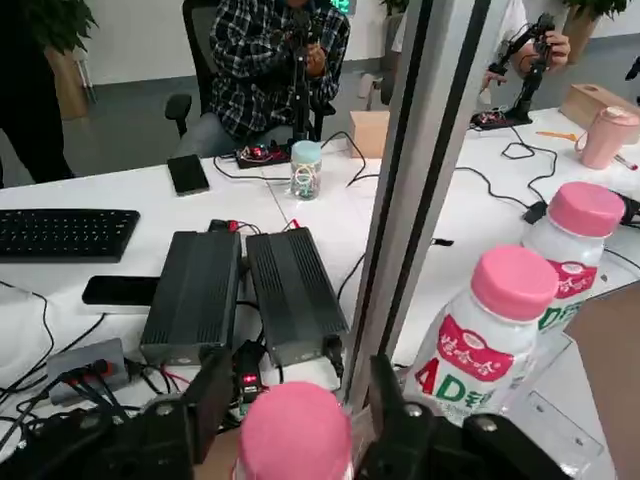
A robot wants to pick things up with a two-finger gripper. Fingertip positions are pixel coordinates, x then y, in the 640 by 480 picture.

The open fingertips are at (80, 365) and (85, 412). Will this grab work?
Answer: Yes

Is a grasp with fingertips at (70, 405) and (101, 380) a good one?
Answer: Yes

